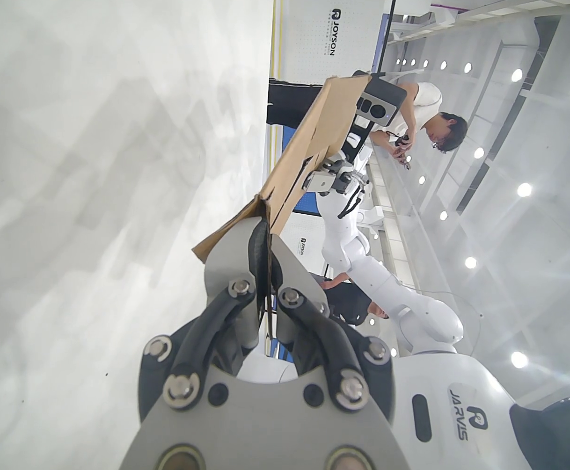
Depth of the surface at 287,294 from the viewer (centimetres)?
The surface at 287,294 is at a depth of 8.7 cm.

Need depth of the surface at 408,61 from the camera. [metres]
The surface at 408,61 is at a depth of 5.931 m.

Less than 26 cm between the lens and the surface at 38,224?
yes

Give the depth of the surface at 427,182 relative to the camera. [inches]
Seen from the camera, the surface at 427,182 lies at a depth of 211.2 in.

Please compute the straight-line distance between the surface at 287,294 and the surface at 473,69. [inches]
From the surface at 287,294 to the surface at 473,69 it is 252.7 in.

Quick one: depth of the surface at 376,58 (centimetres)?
The camera sees the surface at 376,58 at a depth of 231.8 cm.

